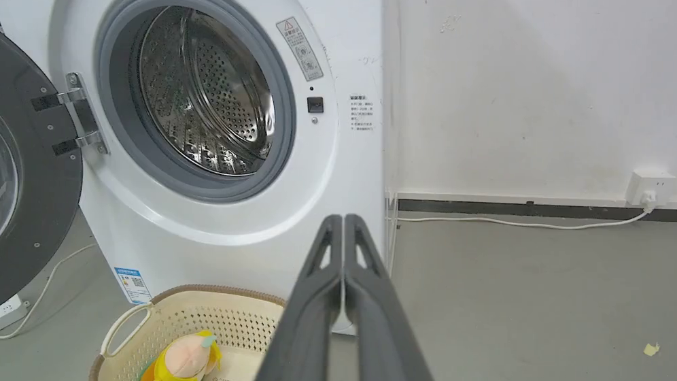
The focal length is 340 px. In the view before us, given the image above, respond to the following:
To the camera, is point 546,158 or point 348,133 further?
point 546,158

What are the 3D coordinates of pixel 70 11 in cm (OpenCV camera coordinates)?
(-40.5, -27.1, 49.4)

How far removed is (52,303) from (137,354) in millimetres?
499

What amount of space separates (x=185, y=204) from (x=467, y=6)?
0.792 meters

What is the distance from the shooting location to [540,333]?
665mm

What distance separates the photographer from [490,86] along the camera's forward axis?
0.895 m

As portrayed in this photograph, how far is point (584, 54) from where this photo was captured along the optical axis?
2.665 feet

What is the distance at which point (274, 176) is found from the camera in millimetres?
544

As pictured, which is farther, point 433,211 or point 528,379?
point 433,211

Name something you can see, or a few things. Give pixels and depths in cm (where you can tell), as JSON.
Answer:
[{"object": "wall", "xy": [548, 66], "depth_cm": 84.4}, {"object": "white plug socket", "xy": [650, 188], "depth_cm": 88.3}, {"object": "white cable", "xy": [513, 223]}]

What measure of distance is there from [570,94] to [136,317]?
4.020ft

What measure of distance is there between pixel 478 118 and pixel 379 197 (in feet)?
1.935

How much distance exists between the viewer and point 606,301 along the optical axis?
0.715 m

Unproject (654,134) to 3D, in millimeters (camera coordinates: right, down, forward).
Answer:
(826, -148, 856)

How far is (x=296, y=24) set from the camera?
0.431 meters

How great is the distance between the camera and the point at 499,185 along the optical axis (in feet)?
3.321

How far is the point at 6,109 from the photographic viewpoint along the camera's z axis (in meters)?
0.460

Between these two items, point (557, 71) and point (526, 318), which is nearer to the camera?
point (526, 318)
